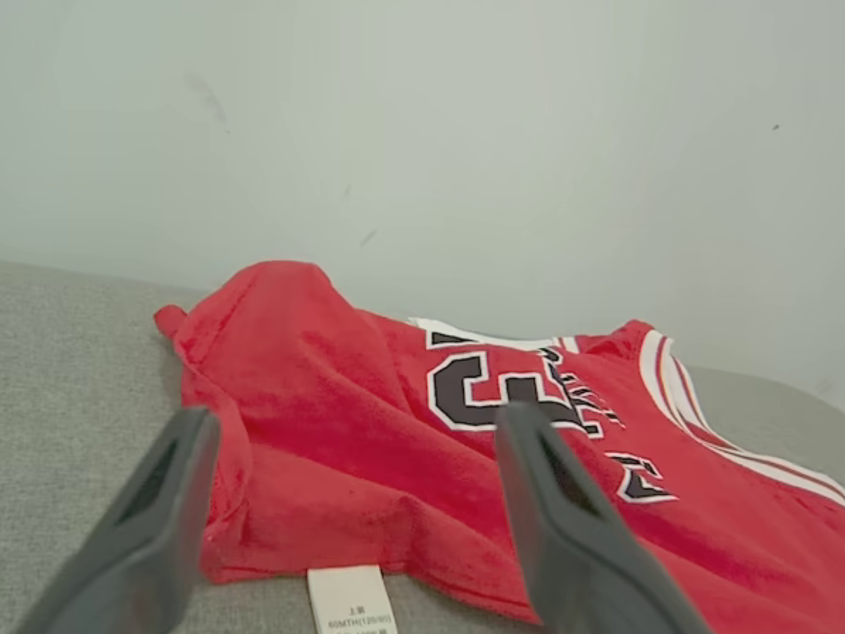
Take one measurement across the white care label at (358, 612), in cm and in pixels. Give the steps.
Physical span ≈ 2.5 cm
Edge pixels: (316, 621), (390, 606)
Span in pixels = √((390 - 316)² + (621 - 606)²) = 76 px
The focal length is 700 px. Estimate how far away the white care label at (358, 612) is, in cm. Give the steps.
Depth = focal length · physical span / span in pixels = 700 · 2.5 / 76 = 23.0 cm
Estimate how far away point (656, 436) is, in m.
0.371
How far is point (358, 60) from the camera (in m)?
0.534
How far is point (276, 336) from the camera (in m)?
0.281
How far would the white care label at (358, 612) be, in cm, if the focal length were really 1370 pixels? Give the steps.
Depth = focal length · physical span / span in pixels = 1370 · 2.5 / 76 = 45.1 cm
